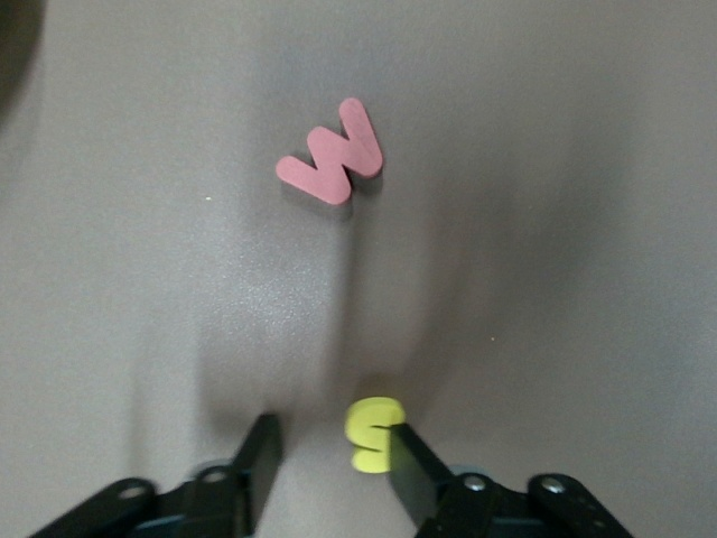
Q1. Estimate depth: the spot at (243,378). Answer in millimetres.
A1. around 156 mm

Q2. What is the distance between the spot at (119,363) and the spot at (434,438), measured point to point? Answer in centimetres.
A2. around 11.7 cm

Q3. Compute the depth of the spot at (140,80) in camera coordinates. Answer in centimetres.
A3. around 14.8 cm

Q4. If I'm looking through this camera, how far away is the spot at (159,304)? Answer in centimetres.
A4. around 15.3 cm

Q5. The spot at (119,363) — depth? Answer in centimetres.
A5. around 15.5 cm

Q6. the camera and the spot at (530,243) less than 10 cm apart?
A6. no

